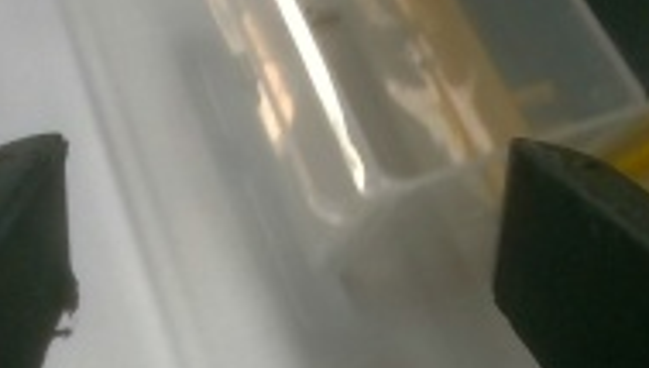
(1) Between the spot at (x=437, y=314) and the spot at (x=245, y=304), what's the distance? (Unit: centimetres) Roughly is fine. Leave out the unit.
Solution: 6
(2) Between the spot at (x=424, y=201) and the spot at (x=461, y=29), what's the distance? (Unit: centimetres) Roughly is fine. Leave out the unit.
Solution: 10
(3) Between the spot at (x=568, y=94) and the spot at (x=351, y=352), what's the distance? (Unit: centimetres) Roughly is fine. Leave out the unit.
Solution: 10
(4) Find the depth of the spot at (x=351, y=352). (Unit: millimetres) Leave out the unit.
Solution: 247
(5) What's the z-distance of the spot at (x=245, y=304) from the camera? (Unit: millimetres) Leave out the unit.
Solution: 244
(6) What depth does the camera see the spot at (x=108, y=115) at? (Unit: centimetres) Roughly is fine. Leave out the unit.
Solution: 26
